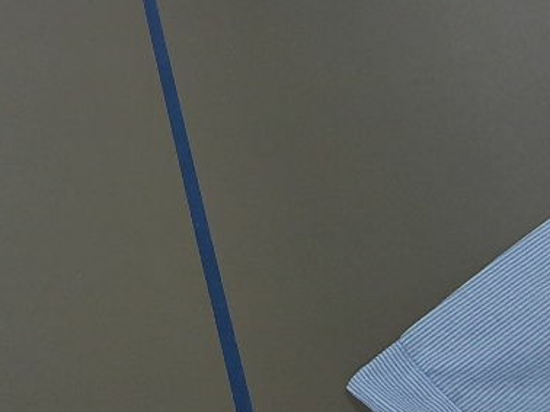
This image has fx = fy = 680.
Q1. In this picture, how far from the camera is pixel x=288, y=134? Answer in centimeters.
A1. 47.6 cm.

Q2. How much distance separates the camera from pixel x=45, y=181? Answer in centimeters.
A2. 47.3 cm.

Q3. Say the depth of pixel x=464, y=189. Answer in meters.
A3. 0.455 m.

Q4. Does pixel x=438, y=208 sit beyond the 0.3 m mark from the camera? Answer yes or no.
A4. Yes.

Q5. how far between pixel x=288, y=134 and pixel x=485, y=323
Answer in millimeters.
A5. 180 mm.

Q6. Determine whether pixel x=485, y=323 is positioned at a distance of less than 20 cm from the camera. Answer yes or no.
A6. No.

